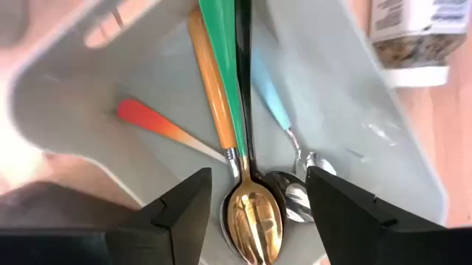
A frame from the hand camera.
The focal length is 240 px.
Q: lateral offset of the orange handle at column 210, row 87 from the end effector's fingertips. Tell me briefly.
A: Something like 3.0 centimeters left.
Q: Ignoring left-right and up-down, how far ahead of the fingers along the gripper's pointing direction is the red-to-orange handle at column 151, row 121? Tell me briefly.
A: 6.8 centimeters forward.
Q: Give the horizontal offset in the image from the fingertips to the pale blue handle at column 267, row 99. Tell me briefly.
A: From here, 1.2 centimeters right.
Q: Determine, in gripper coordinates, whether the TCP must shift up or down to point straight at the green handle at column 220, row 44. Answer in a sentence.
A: It's up in the gripper's frame.
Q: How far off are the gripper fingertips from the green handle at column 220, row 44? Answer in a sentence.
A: It measures 9.0 centimeters.
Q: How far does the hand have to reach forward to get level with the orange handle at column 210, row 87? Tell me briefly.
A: Roughly 7.3 centimeters.
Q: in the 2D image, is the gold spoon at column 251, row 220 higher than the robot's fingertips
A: No.
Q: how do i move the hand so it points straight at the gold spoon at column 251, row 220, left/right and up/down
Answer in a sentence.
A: Move 0.0 centimeters left and 6.2 centimeters down.
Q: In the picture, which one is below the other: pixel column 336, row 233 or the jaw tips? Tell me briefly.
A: Pixel column 336, row 233 appears below the jaw tips in the picture.
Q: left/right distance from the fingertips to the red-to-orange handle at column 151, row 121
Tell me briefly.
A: Estimate: 7.3 centimeters left.
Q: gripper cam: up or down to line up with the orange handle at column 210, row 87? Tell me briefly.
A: Needs to go up.
